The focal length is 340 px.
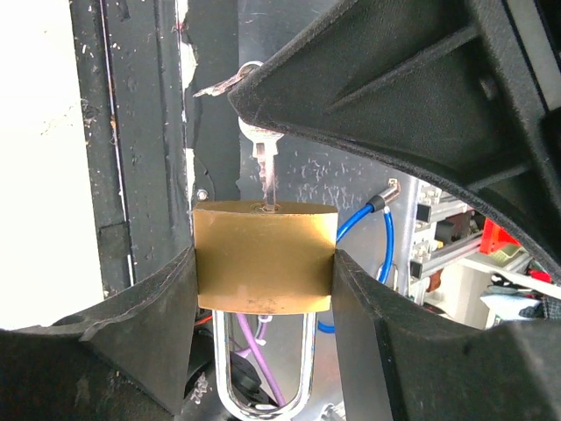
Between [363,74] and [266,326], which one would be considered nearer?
[363,74]

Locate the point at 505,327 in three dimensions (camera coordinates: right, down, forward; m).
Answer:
(0.024, 0.012, 0.037)

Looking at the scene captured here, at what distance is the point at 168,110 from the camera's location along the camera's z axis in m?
0.325

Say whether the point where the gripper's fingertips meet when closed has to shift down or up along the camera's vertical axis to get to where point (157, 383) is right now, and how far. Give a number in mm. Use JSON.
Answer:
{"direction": "down", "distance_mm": 25}

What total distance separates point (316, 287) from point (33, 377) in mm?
100

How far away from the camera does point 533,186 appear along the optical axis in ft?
0.297

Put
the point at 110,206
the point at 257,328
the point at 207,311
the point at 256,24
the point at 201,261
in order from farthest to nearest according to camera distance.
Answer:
the point at 257,328 > the point at 207,311 > the point at 256,24 > the point at 110,206 > the point at 201,261

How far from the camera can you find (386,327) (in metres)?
0.070

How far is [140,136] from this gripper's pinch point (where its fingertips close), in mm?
228

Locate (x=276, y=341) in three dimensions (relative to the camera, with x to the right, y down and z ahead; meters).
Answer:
(-0.009, 0.181, 0.490)

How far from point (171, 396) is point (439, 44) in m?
0.120

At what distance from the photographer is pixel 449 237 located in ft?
2.355

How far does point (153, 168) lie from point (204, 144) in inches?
2.24

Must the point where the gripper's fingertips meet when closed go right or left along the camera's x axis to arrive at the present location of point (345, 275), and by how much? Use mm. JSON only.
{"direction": "right", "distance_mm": 27}

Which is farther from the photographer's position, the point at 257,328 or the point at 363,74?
the point at 257,328

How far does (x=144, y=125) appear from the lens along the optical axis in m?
0.316

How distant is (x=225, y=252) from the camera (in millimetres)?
132

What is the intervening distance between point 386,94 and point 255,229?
0.064m

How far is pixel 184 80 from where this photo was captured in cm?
32.5

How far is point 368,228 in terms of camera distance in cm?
55.9

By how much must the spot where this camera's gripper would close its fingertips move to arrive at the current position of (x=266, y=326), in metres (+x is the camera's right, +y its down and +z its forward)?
(-0.017, 0.134, 0.320)

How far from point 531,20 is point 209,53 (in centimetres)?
31.2

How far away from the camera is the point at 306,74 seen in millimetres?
106

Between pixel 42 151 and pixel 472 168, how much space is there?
304mm

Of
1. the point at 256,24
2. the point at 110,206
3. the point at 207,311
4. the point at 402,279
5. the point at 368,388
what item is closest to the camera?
the point at 368,388

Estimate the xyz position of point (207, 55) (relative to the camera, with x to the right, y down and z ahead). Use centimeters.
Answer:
(-7.4, -15.5, 33.2)

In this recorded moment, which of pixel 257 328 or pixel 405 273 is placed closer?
pixel 257 328
